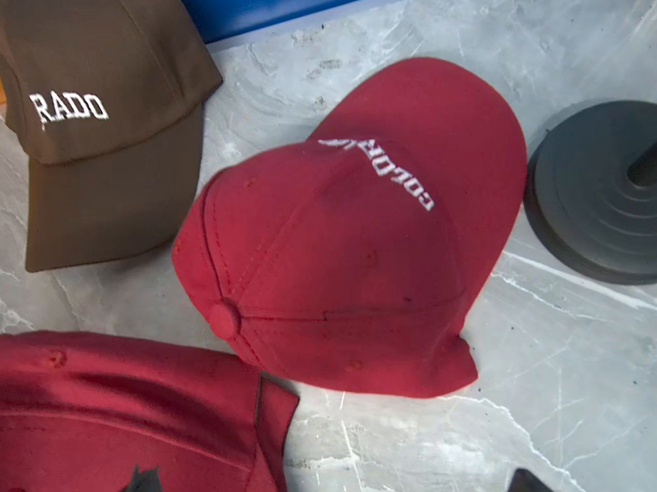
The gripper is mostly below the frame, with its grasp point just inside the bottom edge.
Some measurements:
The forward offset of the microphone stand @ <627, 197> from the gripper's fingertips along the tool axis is 0.15 meters.
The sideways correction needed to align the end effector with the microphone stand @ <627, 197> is 0.17 meters right.
